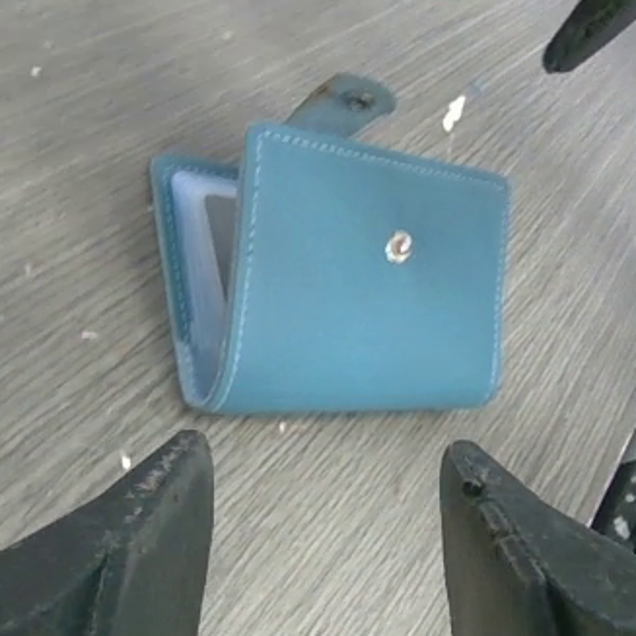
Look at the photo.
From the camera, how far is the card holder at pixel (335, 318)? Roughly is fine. 9 in
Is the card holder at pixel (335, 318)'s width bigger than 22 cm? No
